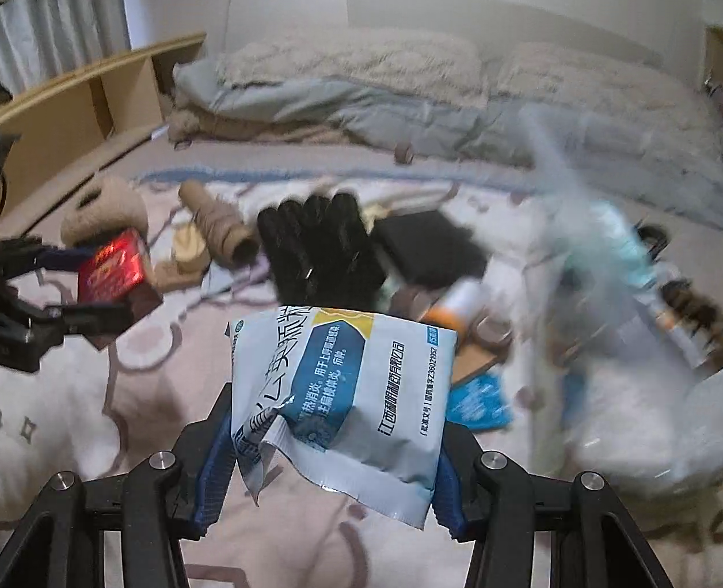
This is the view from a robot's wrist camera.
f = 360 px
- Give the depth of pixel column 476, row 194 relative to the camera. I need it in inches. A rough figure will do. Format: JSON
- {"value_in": 19}
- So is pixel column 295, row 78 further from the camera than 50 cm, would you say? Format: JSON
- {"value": true}
